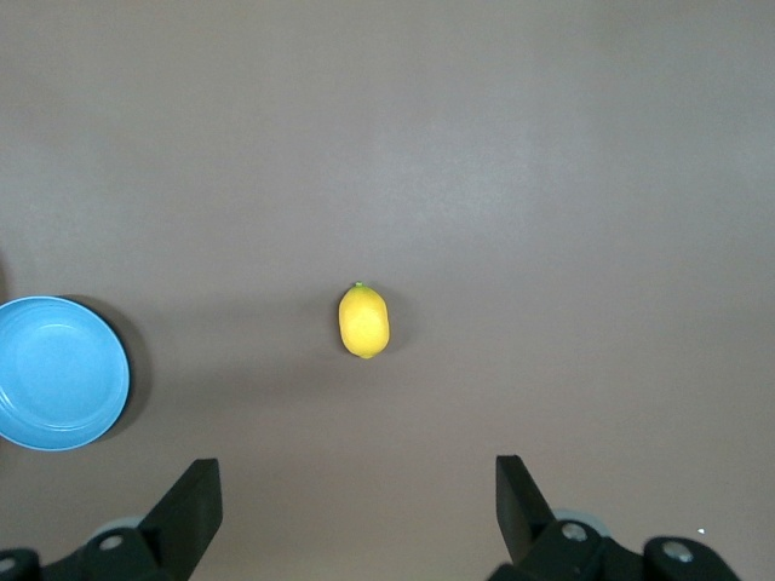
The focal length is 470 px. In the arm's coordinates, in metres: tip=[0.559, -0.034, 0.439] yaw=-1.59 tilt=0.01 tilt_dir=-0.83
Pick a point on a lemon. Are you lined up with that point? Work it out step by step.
Lemon: pixel (365, 327)
Going straight down, the gripper lands at: (375, 308)
Gap right in the image ≈ -0.012 m
Gap up in the image ≈ -0.021 m
Image right, in the arm's axes = (cos(yaw), sin(yaw)) = (cos(-1.59), sin(-1.59)) = (-0.019, -1.000)
Image up, in the arm's axes = (-sin(yaw), cos(yaw)) = (1.000, -0.019)
Move = gap right · image right + gap up · image up = -0.012 · (-0.019, -1.000) + (-0.021) · (1.000, -0.019) = (-0.021, 0.012) m
Goal = tip + move = (0.559, -0.034) + (-0.021, 0.012) = (0.538, -0.022) m
Length of the move = √((-0.021)² + 0.012²) = 0.024 m
Lined up (within 0.02 m)? 0.024 ≥ 0.02, so no
